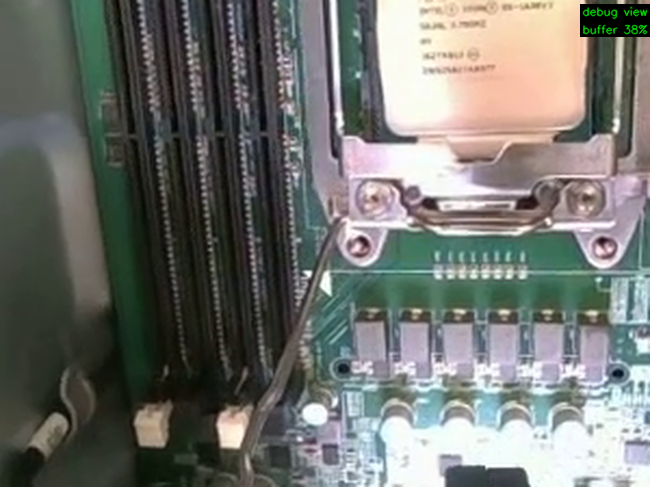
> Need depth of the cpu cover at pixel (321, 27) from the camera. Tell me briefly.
From the viewpoint of this photo, the cpu cover at pixel (321, 27) is 0.185 m away.
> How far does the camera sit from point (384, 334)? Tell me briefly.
Point (384, 334) has a depth from the camera of 0.199 m.
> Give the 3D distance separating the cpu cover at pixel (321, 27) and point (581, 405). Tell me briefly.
Between the cpu cover at pixel (321, 27) and point (581, 405), the distance is 0.107 m.
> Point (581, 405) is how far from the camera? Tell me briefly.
In this image, the depth of point (581, 405) is roughly 0.200 m.
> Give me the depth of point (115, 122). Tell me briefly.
Measured from the camera, point (115, 122) is 0.201 m away.
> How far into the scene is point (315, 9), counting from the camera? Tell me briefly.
Looking through the camera, point (315, 9) is about 0.184 m away.
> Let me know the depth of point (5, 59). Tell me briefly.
Point (5, 59) appears at a camera distance of 0.178 m.
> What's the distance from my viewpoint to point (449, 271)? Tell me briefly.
The z-distance from the camera to point (449, 271) is 0.197 m.
